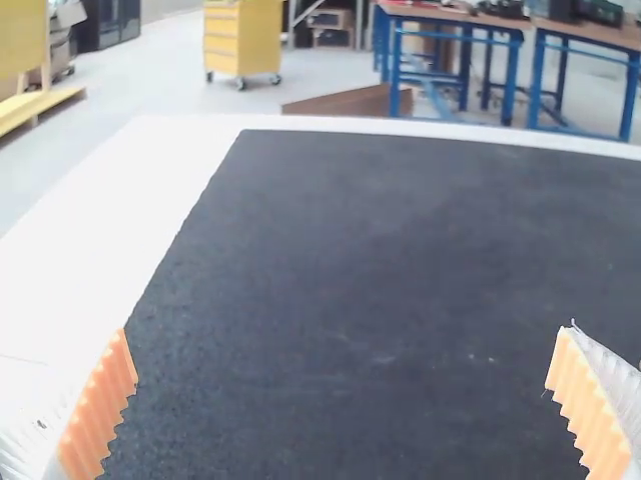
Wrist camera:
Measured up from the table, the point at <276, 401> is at 0.000 m.
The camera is 0.273 m above the table.
